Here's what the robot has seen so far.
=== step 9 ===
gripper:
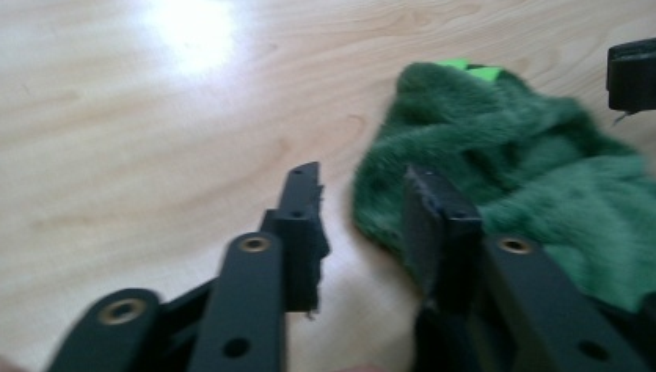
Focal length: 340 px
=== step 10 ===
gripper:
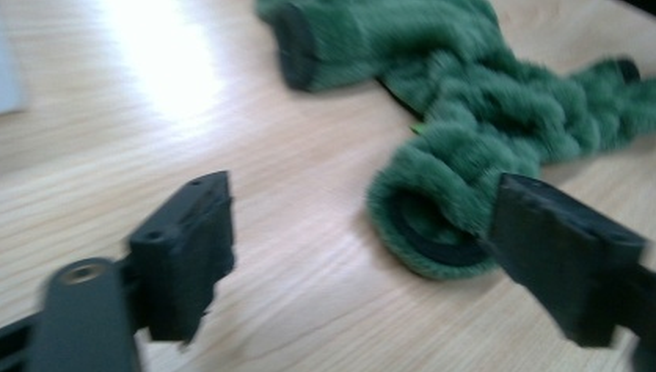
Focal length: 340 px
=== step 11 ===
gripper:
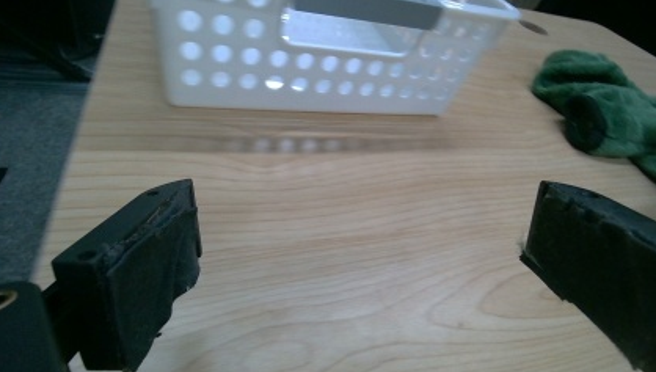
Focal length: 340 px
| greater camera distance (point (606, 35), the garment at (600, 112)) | point (606, 35) |
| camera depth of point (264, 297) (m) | 0.135 |
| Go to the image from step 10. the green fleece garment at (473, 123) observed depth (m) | 0.165 |
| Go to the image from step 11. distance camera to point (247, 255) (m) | 0.146 |
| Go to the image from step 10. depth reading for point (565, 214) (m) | 0.070 |
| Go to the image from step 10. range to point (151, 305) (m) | 0.066 |
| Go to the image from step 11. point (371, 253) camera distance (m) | 0.161 |
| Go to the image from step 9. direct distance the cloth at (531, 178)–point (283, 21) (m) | 0.158 |
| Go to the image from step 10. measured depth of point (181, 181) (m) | 0.144 |
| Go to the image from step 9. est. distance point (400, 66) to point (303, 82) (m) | 0.061 |
